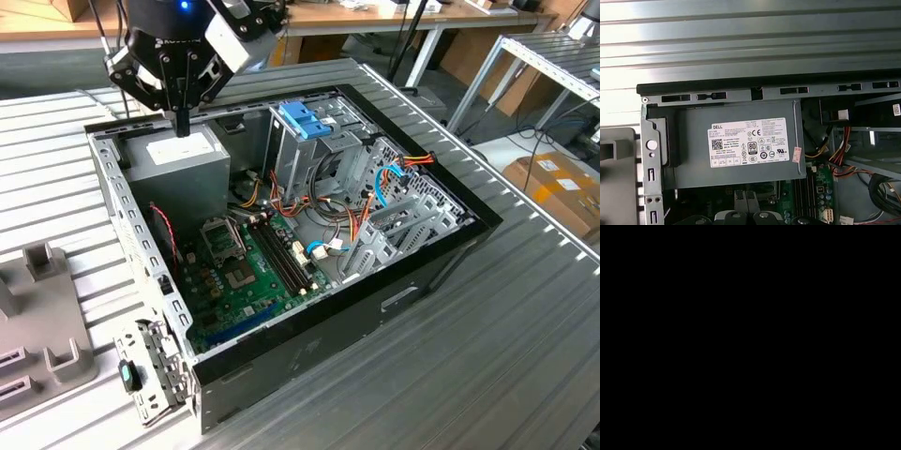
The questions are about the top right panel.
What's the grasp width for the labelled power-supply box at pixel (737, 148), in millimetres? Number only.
78
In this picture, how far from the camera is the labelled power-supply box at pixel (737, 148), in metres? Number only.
0.216
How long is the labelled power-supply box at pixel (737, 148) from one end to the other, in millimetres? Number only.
119
